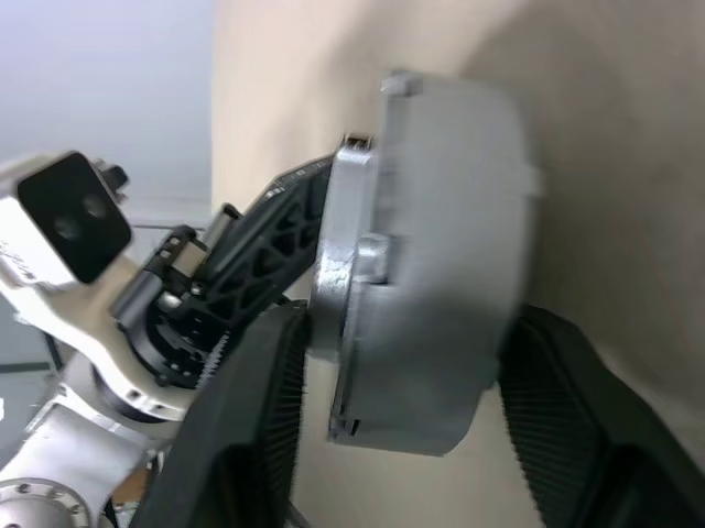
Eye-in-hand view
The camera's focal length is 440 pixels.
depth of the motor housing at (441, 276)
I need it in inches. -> Around 2.9in
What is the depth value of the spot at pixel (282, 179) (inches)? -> Around 5.5in
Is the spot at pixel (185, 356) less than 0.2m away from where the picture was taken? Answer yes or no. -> Yes
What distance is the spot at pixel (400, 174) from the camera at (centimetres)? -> Around 7.8cm
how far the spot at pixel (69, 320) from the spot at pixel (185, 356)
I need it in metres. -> Around 0.041m
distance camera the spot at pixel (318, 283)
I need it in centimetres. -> Around 9.2cm
